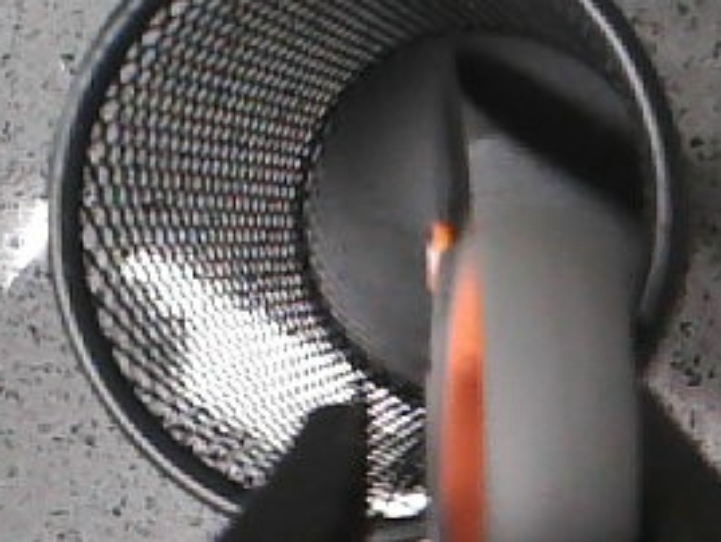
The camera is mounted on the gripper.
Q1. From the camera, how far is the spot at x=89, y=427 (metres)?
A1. 0.30 m.

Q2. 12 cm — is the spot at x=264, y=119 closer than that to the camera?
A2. No.

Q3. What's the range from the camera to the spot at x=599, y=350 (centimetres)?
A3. 10 cm.

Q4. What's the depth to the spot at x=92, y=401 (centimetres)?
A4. 30 cm.

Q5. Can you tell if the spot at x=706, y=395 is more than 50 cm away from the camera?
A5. No.

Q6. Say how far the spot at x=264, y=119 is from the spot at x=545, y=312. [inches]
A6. 6 in.

